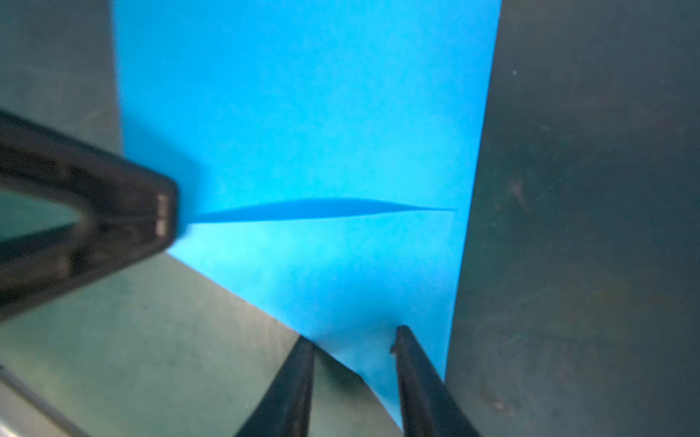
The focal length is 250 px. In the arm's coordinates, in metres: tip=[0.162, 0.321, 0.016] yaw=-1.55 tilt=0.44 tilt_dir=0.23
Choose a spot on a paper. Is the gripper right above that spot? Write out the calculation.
Paper: at (322, 133)
Where the gripper would land: (349, 341)
Error right in the image ≈ -0.007 m
Error up in the image ≈ 0.074 m
Image right, in the arm's axes = (cos(yaw), sin(yaw)) = (cos(-1.55), sin(-1.55)) = (0.021, -1.000)
Image up, in the arm's axes = (-sin(yaw), cos(yaw)) = (1.000, 0.021)
Move = error right × image right + error up × image up = -0.007 × (0.021, -1.000) + 0.074 × (1.000, 0.021) = (0.074, 0.009) m
Goal = tip + move = (0.162, 0.321) + (0.074, 0.009) = (0.236, 0.330) m
Distance to move = √(0.074² + 0.009²) = 0.075 m
Lined up (within 0.02 m)? 0.075 ≥ 0.02, so no
